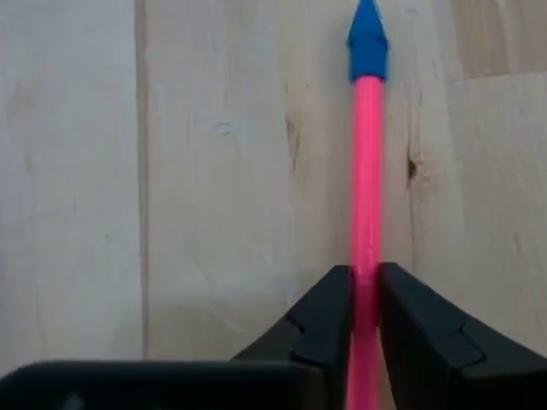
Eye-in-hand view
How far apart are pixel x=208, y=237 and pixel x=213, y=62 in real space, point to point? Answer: The distance is about 1.9 inches.
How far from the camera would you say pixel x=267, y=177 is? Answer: Close to 4.4 inches.
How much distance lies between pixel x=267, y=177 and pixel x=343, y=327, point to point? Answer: That's roughly 2.0 inches.
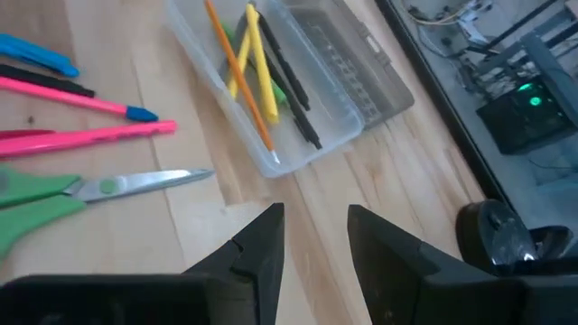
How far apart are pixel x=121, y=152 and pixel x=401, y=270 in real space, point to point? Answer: The distance is about 9.1 inches.
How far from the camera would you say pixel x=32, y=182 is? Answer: Close to 7.5 inches.
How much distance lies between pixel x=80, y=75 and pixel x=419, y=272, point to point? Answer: That's roughly 11.3 inches.
